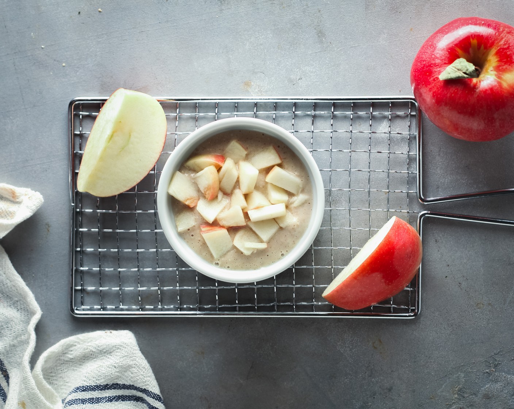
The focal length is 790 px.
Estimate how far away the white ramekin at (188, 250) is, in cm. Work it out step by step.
Edge pixels: (157, 200), (324, 200)
Real span: about 9.6 cm
Span in pixels = 324 - 157 = 167 px
Distance = focal length * real span / span in pixels = 790 * 9.6 / 167 = 45.4 cm
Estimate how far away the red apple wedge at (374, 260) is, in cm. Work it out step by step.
Edge pixels: (414, 228), (343, 308)
Real span: about 6.2 cm
Span in pixels = sqrt((414 - 343)^2 + (308 - 228)^2) = 107 px
Distance = focal length * real span / span in pixels = 790 * 6.2 / 107 = 45.8 cm
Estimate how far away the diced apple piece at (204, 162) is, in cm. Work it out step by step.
Edge pixels: (184, 165), (225, 160)
Real span: about 2.4 cm
Span in pixels = sqrt((225 - 184)^2 + (165 - 160)^2) = 41 px
Distance = focal length * real span / span in pixels = 790 * 2.4 / 41 = 46.2 cm
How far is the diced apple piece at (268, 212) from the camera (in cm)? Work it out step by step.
Edge pixels: (249, 216), (285, 208)
Real span: about 2.2 cm
Span in pixels = sqrt((285 - 249)^2 + (216 - 208)^2) = 37 px
Distance = focal length * real span / span in pixels = 790 * 2.2 / 37 = 47.0 cm
